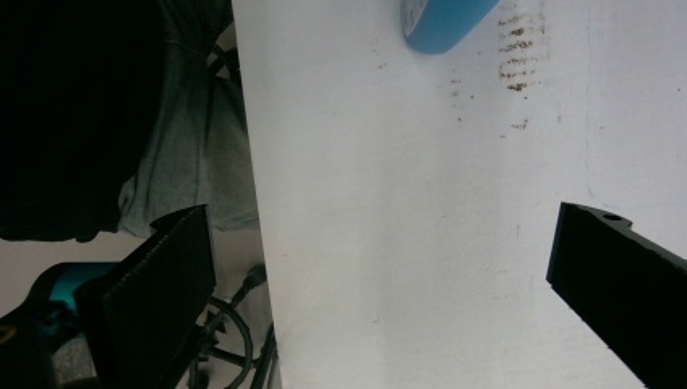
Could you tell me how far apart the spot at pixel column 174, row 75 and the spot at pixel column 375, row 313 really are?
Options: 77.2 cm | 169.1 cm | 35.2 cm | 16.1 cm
35.2 cm
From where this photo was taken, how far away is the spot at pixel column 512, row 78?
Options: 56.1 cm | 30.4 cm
30.4 cm
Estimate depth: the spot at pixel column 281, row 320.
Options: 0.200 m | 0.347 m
0.347 m
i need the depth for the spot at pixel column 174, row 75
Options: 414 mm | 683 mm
414 mm
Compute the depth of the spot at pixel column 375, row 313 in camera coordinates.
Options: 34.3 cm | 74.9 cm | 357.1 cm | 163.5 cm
34.3 cm
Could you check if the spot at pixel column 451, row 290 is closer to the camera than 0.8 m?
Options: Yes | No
Yes
